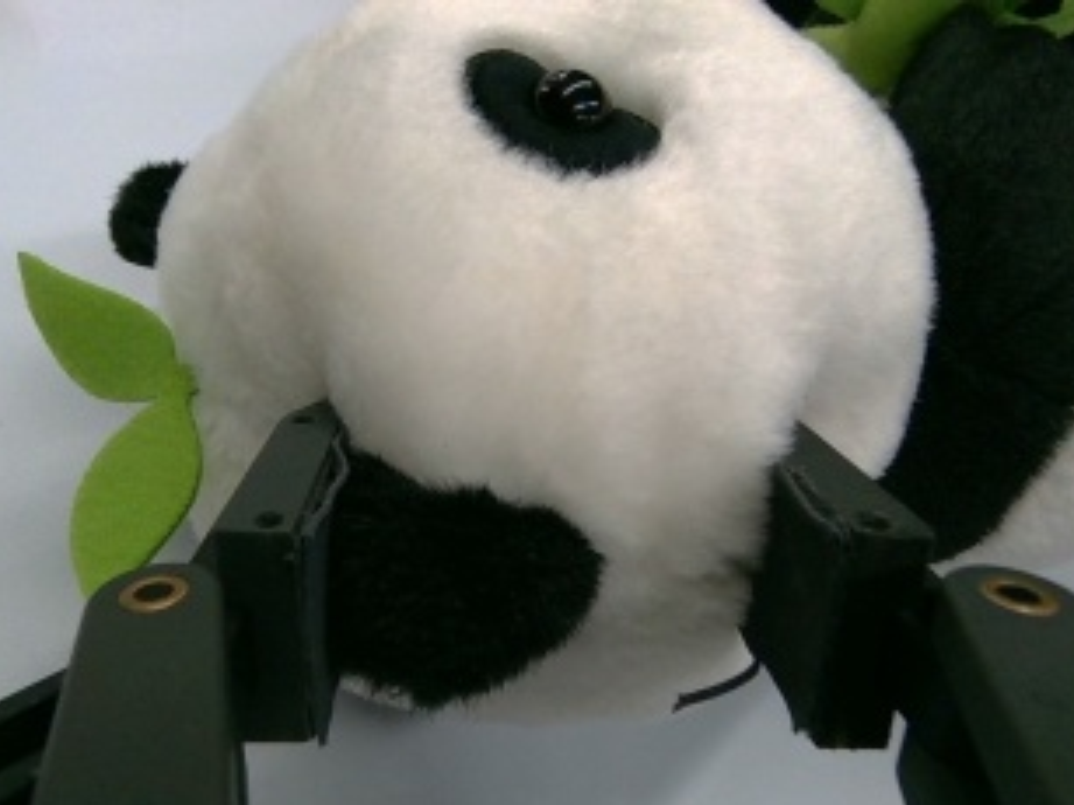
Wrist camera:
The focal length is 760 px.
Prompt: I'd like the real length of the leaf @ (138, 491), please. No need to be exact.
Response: approx. 3 cm

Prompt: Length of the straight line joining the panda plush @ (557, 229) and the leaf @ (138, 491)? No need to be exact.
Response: approx. 8 cm

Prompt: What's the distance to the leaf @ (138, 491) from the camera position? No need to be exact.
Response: approx. 12 cm

